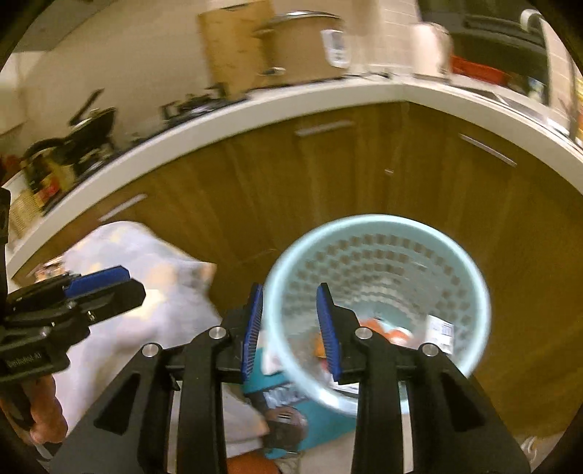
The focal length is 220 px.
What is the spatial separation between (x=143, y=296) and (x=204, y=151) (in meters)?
0.374

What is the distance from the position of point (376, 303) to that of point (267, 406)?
303 mm

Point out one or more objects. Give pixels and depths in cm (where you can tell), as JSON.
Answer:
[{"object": "light-blue perforated basket", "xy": [473, 270], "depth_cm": 20.9}, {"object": "pale patterned cloth", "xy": [153, 292], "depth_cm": 22.7}, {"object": "small white box", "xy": [438, 334], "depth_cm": 21.8}, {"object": "orange wrapper", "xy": [392, 334]}]

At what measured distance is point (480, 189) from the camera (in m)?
0.355

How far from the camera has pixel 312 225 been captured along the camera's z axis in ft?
2.078

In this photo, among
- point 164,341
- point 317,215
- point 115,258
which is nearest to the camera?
point 164,341

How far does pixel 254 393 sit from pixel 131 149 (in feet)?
1.940

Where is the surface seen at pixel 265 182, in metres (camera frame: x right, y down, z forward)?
(-0.060, -0.126, 0.505)

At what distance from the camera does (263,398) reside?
0.368 m

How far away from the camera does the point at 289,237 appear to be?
24.93 inches

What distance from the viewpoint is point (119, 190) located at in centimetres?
37.6

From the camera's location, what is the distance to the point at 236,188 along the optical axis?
1.603 feet

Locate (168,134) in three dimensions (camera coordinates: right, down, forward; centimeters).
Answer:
(-24.4, -20.4, 36.3)

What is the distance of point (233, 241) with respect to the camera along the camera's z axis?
1.882ft

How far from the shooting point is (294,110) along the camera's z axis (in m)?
0.408

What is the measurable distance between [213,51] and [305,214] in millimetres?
761

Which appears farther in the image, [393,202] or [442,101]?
[393,202]

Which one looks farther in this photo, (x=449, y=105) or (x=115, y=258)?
(x=449, y=105)
